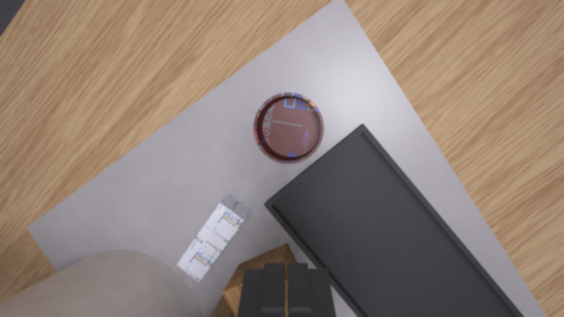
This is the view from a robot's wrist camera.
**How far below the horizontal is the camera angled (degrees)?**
79 deg

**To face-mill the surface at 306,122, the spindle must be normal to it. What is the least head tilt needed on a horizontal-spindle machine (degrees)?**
90 deg

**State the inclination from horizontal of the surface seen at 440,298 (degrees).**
0 deg

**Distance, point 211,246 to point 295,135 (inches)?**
5 in

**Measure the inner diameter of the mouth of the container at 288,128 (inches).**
2 in

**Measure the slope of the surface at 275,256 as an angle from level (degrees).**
90 deg

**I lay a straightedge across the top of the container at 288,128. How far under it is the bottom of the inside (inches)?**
1 in

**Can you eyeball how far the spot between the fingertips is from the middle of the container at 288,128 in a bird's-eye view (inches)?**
2 in

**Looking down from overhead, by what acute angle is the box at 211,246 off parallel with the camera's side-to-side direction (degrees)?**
54 deg

